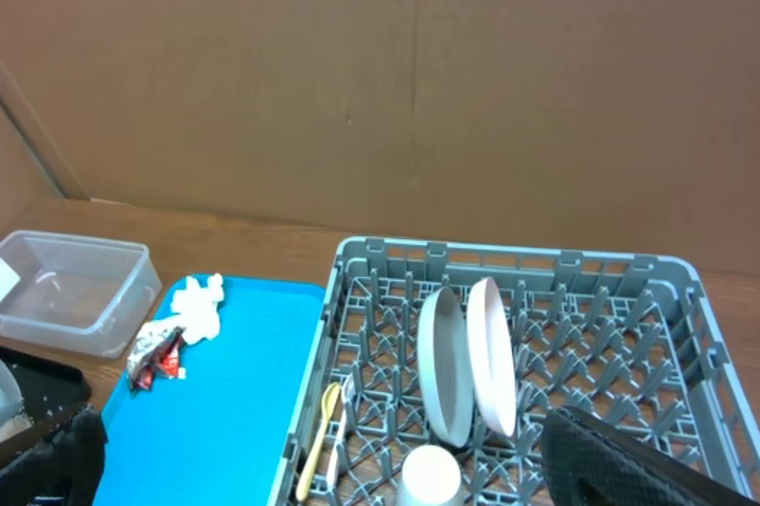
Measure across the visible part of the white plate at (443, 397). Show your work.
True size ≈ 16.8 cm
Opposite edges: (434, 293), (453, 444)
Apparent size = √((453 - 434)² + (444 - 293)²) = 152 px
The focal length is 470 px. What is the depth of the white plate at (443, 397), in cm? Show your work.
Distance from the camera = focal length · true size / apparent size = 470 · 16.8 / 152 = 51.9 cm
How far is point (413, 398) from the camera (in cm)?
63.7
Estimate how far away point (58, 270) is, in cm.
93.2
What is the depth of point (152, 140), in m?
0.909
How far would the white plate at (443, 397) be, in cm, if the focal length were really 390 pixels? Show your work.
Distance from the camera = focal length · true size / apparent size = 390 · 16.8 / 152 = 43.1 cm
